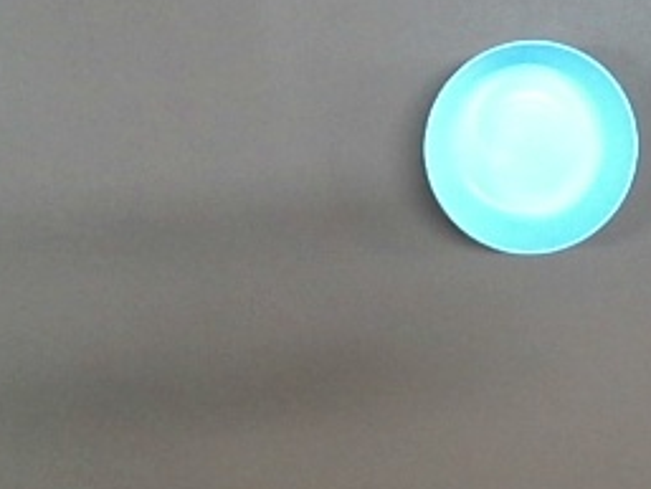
As the crow flies, the blue bowl at pixel <530, 145> to the point at <591, 320> is 11.7 cm.
Measured in 3D, the distance from the point at <191, 214> to the point at <193, 444> is 15.1 cm.
Measured from the camera, the blue bowl at pixel <530, 145> is 58.1 cm away.
Between the point at <578, 112> and the point at <94, 480>, the one that lies farther from the camera is the point at <94, 480>.
The image puts the point at <193, 444> at a depth of 65.1 cm.
Relative to the camera, the point at <431, 74> sits at a depth of 58.7 cm.
The z-distance from the camera to the point at <267, 145> is 60.9 cm.
